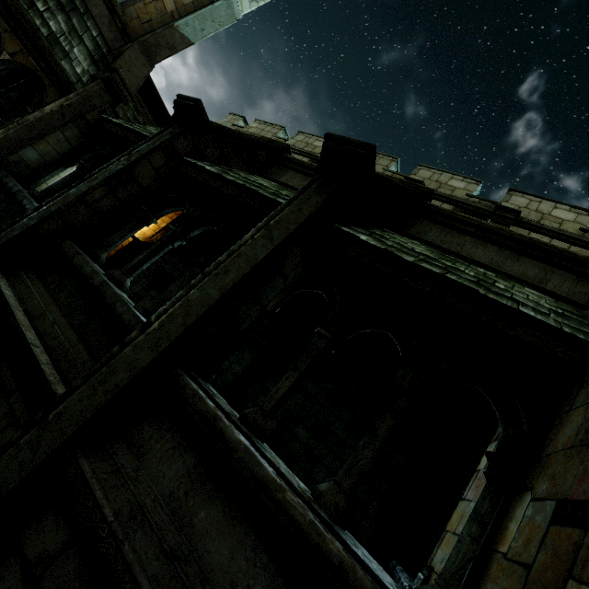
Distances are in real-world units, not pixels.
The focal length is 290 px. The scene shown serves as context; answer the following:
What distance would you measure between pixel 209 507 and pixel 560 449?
2508 mm

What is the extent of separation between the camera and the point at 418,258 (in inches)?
137

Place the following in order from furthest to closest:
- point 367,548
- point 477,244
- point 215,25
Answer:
point 215,25 > point 367,548 > point 477,244

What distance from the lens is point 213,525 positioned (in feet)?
6.87

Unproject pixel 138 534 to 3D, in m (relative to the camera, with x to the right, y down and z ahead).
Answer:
(-1.08, 1.66, 2.04)

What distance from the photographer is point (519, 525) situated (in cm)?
193

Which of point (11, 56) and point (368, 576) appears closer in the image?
point (368, 576)

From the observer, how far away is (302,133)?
13.5 m

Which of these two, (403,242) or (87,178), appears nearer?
(403,242)

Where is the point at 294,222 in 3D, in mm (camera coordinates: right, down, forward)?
(-5, -828, 3377)

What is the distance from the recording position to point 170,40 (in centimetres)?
851

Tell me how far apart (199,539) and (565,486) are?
236 cm

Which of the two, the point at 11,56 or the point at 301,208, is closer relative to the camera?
the point at 301,208

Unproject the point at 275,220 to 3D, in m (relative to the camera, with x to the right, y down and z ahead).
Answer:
(-0.22, -0.87, 3.45)

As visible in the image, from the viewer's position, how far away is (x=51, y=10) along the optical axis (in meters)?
6.13

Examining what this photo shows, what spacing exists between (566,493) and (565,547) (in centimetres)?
35

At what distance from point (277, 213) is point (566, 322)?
10.2 feet

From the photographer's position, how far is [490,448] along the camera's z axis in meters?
3.52

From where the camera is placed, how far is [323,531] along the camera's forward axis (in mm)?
1876

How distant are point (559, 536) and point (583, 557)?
25 centimetres

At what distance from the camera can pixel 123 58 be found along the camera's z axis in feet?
23.8

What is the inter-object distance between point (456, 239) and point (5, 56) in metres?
9.31

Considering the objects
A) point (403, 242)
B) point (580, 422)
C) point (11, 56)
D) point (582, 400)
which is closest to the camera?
point (580, 422)
